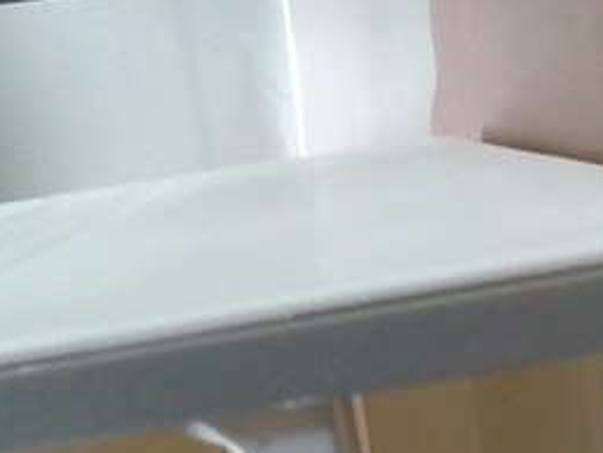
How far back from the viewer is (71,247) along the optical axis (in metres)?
0.22

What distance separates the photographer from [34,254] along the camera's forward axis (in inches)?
8.61

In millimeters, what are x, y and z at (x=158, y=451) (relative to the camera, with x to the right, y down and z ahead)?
(-27, 44, 178)

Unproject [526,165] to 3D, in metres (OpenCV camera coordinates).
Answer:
(0.060, -0.016, 0.239)

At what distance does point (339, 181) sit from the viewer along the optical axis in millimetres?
287

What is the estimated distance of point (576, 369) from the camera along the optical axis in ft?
0.63

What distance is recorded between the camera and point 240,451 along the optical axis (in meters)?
0.12

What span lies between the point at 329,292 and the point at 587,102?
0.616 ft

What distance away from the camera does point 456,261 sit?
11.8 cm

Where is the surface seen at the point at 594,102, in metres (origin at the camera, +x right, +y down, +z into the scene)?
(0.088, -0.037, 0.266)

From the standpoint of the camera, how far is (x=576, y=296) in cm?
10.9

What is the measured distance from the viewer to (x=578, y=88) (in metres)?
0.28

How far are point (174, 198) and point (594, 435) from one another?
0.592 ft

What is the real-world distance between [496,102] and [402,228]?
25.8cm

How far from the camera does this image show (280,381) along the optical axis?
109 millimetres
